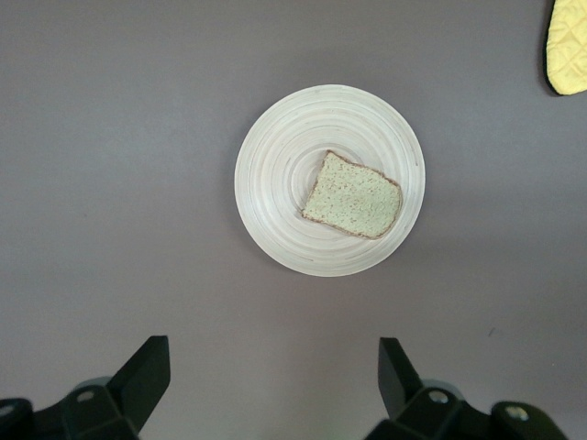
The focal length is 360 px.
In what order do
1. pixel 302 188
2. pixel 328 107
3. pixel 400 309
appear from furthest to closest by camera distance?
1. pixel 400 309
2. pixel 302 188
3. pixel 328 107

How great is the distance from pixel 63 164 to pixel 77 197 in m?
0.058

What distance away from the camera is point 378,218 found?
57.2 cm

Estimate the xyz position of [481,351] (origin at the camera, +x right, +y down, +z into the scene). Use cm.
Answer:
(34.5, 23.7, 65.6)

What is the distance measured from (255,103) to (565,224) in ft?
1.895

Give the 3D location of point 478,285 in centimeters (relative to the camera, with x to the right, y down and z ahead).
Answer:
(32.7, 11.1, 63.6)

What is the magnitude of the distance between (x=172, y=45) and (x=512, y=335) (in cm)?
77.9

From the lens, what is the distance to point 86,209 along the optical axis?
1.973 feet

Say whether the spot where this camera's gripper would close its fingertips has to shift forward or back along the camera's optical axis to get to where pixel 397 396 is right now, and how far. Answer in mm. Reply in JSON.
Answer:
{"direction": "back", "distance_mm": 41}

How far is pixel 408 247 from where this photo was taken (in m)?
0.626

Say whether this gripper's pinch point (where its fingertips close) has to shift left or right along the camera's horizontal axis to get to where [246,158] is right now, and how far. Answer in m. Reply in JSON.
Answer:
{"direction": "left", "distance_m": 0.069}

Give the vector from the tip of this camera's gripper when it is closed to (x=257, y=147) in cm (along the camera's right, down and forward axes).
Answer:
(-5.1, -18.3, 39.6)

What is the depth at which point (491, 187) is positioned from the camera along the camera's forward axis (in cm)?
60.9

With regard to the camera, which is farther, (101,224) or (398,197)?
(101,224)

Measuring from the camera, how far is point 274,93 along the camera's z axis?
58.2 centimetres

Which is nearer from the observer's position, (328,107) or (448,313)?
(328,107)

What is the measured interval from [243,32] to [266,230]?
0.319 meters

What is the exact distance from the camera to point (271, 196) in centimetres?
58.6

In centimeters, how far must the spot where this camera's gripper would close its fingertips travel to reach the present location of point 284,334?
49.9

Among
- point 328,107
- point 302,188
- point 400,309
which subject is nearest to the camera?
point 328,107

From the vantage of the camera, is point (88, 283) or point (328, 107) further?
point (88, 283)

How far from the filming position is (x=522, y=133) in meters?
0.594

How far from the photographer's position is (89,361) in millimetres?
645

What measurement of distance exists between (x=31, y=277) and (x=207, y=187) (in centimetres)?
35.1

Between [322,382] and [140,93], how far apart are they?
59.6 cm

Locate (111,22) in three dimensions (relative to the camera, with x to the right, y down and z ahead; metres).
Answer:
(-0.292, -0.318, 0.556)

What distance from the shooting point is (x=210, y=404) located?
0.663 m
